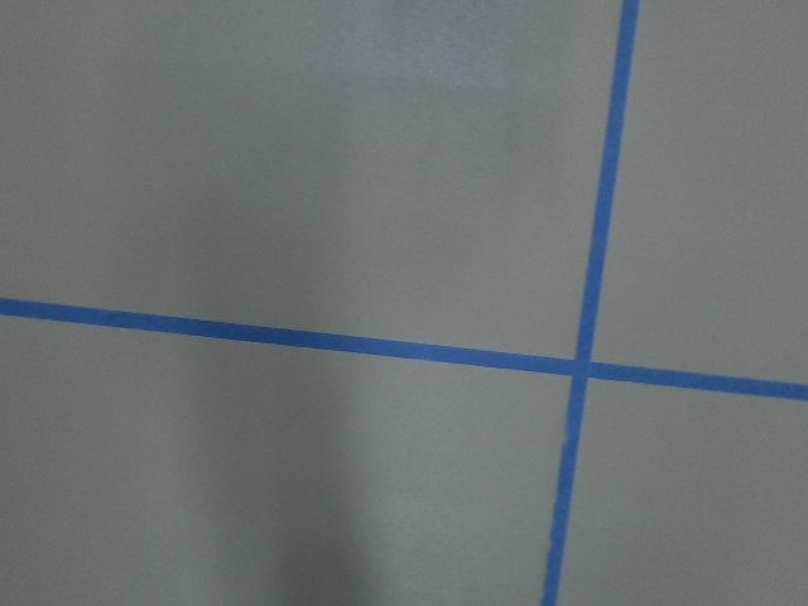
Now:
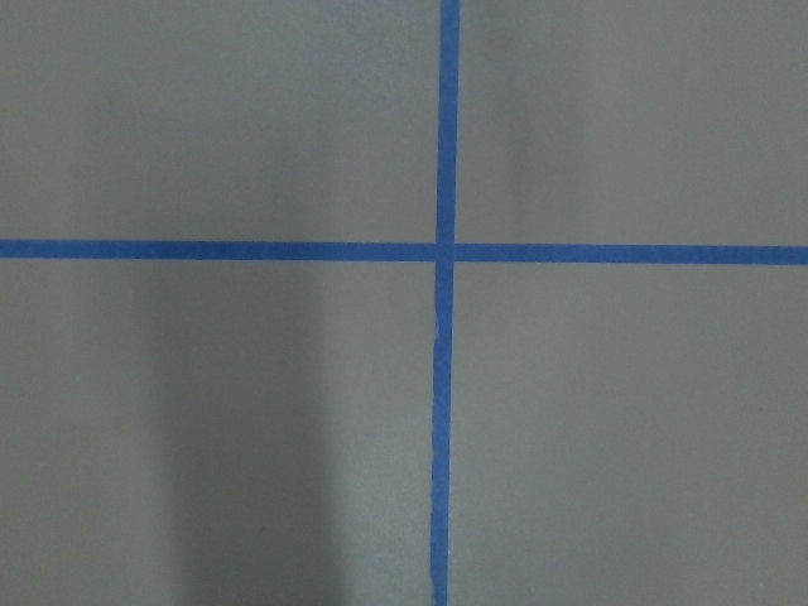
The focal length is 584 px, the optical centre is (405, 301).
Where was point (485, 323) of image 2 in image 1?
[608, 433]
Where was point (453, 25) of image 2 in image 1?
[609, 175]
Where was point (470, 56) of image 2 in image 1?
[620, 202]
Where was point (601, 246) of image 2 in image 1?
[715, 376]
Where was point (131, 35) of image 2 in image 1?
[330, 154]
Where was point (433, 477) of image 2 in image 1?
[548, 565]
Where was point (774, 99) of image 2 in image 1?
out of view
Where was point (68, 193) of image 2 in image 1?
[256, 284]
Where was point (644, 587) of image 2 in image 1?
out of view
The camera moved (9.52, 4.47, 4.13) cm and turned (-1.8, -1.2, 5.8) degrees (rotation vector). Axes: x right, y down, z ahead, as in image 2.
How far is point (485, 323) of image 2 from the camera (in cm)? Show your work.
In image 1: (608, 433)
Lens distortion: small
Without the rotation = (608, 433) rotated by (1.8, 1.2, -5.8) degrees = (632, 393)
Shift in x = 632 - 485 = 147 px
Pixels from centre = 632 - 405 = 227 px
Depth = (focal length * move right - pixels from centre * move ahead) / shift = (584 * 9.52 - 227 * 4.13) / 147 = (5559.68 - 937.51) / 147 = 4622.17 / 147 = 31.4 cm
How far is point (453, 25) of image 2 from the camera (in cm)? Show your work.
In image 1: (609, 175)
Lens distortion: small
Without the rotation = (609, 175) rotated by (1.8, 1.2, -5.8) degrees = (610, 134)
Shift in x = 610 - 453 = 157 px
Pixels from centre = 610 - 405 = 205 px
Depth = (focal length * move right - pixels from centre * move ahead) / shift = (584 * 9.52 - 205 * 4.13) / 157 = (5559.68 - 846.65) / 157 = 4713.03 / 157 = 30.0 cm
